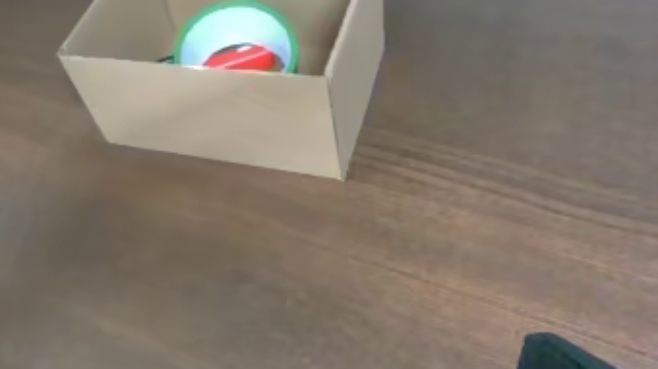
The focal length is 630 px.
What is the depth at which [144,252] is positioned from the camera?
1.376 feet

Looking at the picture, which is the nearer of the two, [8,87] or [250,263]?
[250,263]

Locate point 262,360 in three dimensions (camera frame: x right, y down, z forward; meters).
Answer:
(-0.040, 0.101, 0.370)

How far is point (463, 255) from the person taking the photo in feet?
1.308

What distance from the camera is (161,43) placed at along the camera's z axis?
20.64 inches

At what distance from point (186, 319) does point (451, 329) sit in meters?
0.155

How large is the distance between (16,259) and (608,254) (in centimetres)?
38.0

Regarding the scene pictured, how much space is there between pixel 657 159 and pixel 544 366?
0.374 meters

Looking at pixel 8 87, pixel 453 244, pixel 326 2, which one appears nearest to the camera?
pixel 453 244

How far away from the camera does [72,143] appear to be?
0.485 m

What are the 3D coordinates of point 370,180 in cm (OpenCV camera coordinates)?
(2.6, -0.3, 43.6)

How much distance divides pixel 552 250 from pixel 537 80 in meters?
0.138

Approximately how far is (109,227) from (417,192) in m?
0.213

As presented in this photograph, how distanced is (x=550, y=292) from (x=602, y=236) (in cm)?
4.9

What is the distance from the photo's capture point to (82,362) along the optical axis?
376mm

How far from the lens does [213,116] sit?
0.409 m

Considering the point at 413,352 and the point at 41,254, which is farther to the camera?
the point at 41,254

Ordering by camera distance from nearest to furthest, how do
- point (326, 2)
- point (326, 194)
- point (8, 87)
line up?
point (326, 194)
point (326, 2)
point (8, 87)

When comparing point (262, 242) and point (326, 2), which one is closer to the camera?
point (262, 242)

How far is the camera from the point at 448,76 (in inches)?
19.10

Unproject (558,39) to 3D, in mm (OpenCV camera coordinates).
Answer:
(169, -110, 497)

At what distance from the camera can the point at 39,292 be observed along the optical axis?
40.6 cm

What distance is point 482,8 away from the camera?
1.722 ft
